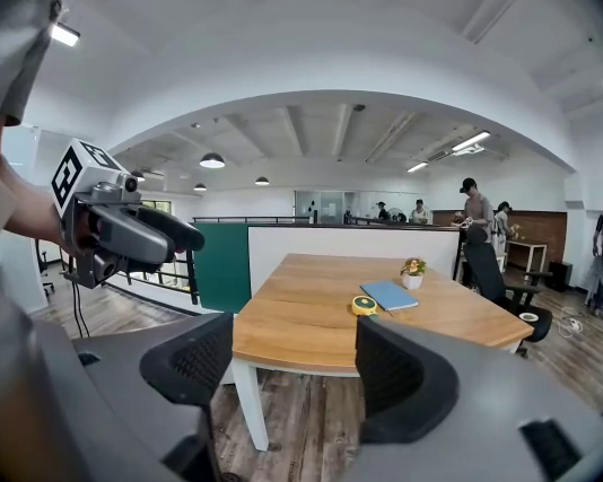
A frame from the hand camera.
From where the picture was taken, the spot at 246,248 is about 1.42 meters away.
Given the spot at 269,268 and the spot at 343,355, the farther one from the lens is the spot at 269,268.
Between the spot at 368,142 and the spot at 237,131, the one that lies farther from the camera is the spot at 368,142.
